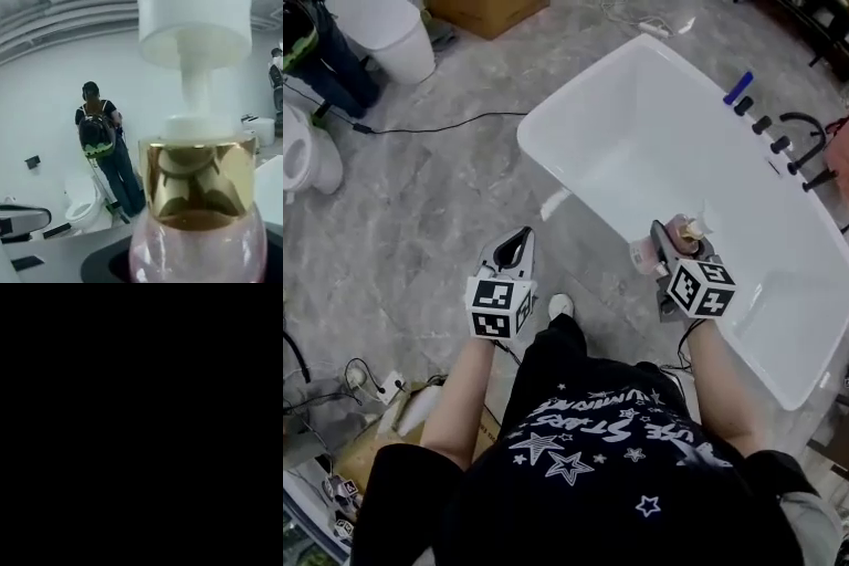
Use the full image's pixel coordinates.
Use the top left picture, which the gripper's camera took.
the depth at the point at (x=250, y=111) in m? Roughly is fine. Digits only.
2.7

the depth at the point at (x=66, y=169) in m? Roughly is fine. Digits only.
2.3

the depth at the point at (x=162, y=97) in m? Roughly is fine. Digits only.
2.4

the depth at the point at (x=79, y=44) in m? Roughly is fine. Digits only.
2.2

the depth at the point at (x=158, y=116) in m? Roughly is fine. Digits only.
2.4

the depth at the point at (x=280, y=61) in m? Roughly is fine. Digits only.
1.8

